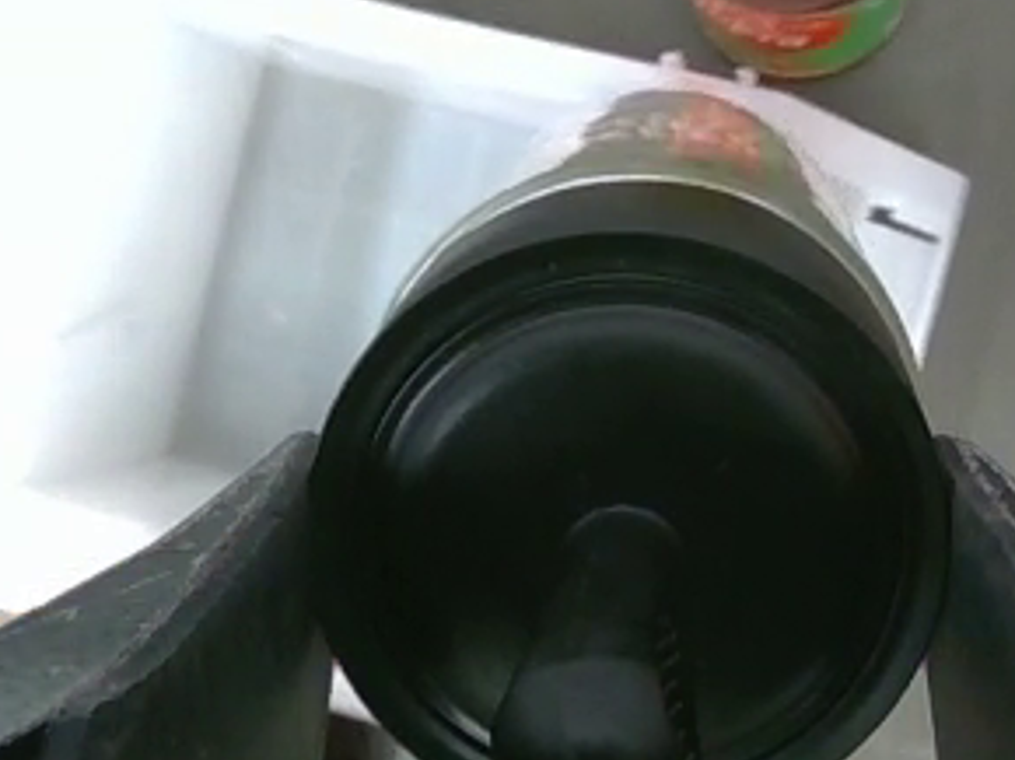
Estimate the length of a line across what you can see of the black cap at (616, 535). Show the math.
Physical size ≈ 5.9 cm
Opposite edges: (346, 667), (913, 391)
Size in pixels = √((913 - 346)² + (667 - 391)²) = 631 px
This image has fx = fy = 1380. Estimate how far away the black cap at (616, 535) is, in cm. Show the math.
Depth = focal length × physical size / size in pixels = 1380 × 5.9 / 631 = 12.9 cm
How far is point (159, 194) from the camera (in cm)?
29.9
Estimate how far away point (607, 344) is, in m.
0.12
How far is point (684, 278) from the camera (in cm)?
12.1
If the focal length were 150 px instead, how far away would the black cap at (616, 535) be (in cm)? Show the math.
Depth = focal length × physical size / size in pixels = 150 × 5.9 / 631 = 1.4 cm
